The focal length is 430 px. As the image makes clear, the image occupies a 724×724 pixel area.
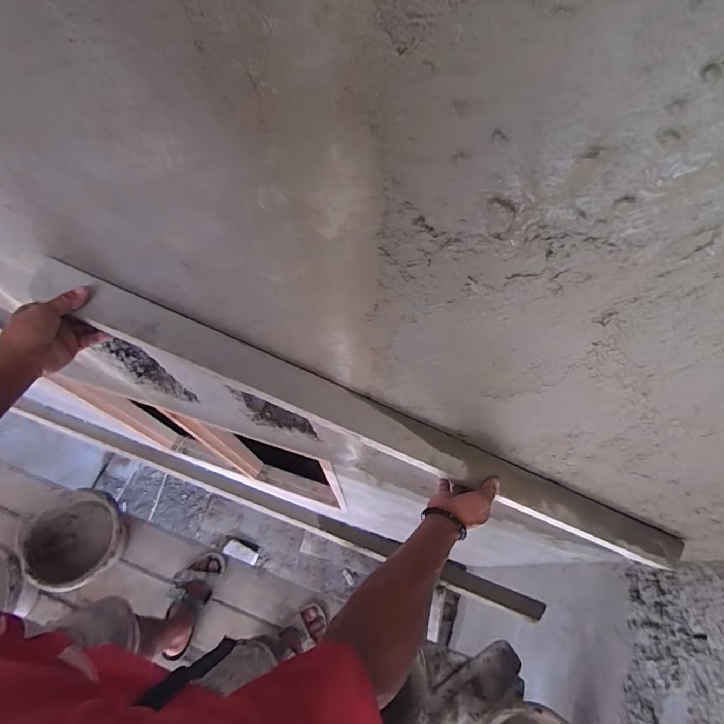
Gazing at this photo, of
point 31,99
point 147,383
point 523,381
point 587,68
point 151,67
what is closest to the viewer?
point 587,68

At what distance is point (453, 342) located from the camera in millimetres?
421

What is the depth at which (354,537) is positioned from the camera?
1351 mm

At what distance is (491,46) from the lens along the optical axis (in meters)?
0.184

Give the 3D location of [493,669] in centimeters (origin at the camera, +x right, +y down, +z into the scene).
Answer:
(35.0, 82.2, 115.0)

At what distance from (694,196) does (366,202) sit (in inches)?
7.16

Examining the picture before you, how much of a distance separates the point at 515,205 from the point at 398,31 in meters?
0.108

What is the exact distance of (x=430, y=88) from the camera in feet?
0.682

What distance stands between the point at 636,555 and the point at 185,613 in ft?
3.742

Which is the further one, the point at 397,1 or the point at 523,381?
the point at 523,381

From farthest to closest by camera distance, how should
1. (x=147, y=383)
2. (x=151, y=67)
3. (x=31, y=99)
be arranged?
(x=147, y=383) → (x=31, y=99) → (x=151, y=67)

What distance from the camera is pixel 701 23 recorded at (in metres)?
0.156

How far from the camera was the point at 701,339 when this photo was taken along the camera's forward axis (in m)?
0.308

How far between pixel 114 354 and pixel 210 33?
38.32 inches

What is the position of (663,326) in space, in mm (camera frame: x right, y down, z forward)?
(215, -26, 308)

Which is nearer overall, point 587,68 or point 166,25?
point 587,68

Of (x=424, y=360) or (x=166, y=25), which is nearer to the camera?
(x=166, y=25)

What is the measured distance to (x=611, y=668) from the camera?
104.5cm

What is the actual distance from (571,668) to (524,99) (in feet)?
5.071

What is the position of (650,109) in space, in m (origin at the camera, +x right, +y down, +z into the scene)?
(0.123, -0.108, 0.184)

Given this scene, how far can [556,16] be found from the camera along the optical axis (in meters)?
0.168

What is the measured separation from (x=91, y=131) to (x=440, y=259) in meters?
0.275

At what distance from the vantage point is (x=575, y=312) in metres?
0.324
